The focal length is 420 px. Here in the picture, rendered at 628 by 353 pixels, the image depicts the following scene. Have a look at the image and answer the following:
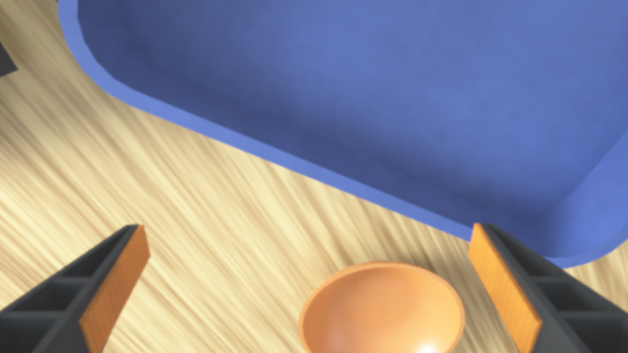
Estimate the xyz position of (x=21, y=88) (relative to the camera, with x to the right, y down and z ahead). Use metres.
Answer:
(-0.162, -0.049, 0.228)

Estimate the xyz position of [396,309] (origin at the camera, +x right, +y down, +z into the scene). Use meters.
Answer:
(0.059, 0.096, 0.303)

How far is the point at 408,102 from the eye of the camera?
0.232 m

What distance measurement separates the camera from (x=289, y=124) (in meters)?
0.232

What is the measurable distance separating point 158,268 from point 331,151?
153 mm

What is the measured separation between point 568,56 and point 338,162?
13.2 cm

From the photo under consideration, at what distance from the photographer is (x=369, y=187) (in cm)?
20.8

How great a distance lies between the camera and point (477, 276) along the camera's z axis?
0.965 ft

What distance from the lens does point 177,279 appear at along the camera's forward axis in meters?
0.293

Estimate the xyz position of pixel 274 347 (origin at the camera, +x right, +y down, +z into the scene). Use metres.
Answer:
(-0.031, 0.134, 0.326)

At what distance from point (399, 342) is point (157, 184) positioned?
0.676ft

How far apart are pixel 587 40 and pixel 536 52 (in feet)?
0.084

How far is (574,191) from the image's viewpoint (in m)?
0.259

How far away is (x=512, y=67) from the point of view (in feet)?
0.733

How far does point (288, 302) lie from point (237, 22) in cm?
19.5

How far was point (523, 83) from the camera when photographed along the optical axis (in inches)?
8.95

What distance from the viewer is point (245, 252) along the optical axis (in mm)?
283

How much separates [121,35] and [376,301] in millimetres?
232
